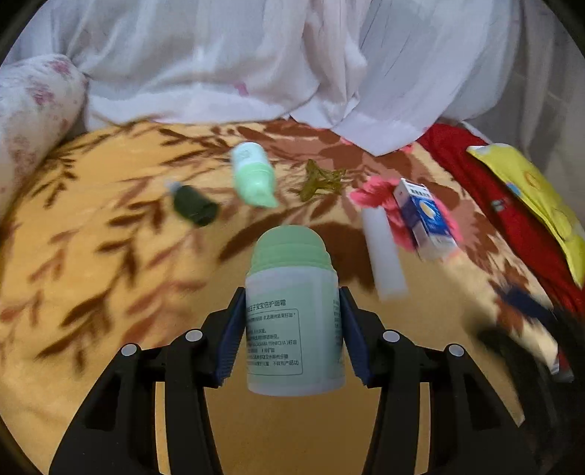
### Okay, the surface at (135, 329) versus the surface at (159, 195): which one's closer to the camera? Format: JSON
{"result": "surface at (135, 329)"}

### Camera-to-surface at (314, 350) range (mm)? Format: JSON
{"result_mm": 84}

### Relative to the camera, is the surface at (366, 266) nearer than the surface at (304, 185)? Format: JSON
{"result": true}

